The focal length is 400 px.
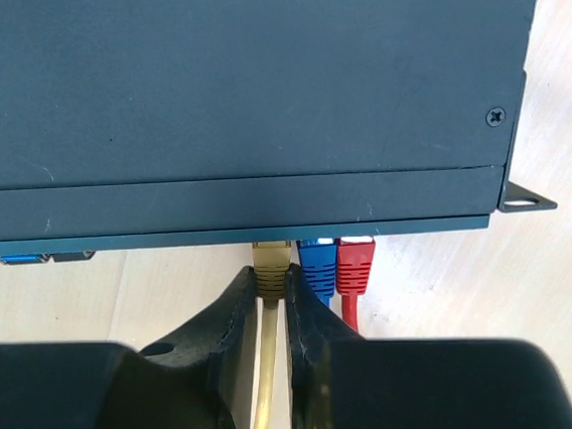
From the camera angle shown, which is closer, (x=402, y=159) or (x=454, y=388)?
(x=454, y=388)

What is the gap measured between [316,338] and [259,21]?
0.078 meters

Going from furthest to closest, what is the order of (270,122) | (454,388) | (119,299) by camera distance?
(119,299) > (270,122) > (454,388)

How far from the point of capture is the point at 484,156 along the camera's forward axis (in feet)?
0.394

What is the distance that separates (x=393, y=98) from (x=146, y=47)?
6.7 cm

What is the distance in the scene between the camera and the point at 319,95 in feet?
0.359

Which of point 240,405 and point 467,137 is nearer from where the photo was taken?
point 240,405

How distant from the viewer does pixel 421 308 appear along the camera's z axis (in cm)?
19.0

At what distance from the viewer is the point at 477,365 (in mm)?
32

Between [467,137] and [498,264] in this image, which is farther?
[498,264]

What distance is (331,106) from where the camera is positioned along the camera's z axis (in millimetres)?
111

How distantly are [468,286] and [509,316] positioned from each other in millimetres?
31

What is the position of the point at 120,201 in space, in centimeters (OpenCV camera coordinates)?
(-4.9, -0.4, 11.7)

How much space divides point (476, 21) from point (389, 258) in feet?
0.335

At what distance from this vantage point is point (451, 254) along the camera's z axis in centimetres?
18.1

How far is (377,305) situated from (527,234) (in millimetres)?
76

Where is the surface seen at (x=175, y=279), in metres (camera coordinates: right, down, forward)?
(-0.048, 0.028, 0.172)

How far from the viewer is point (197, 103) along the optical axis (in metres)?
0.108

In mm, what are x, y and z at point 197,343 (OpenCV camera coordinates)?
(-17, 25, 76)

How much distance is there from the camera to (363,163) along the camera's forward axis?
0.388ft

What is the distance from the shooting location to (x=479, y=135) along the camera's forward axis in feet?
0.385

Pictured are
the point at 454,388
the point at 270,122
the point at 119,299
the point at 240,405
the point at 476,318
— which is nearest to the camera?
the point at 454,388

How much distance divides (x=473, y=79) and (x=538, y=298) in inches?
5.34
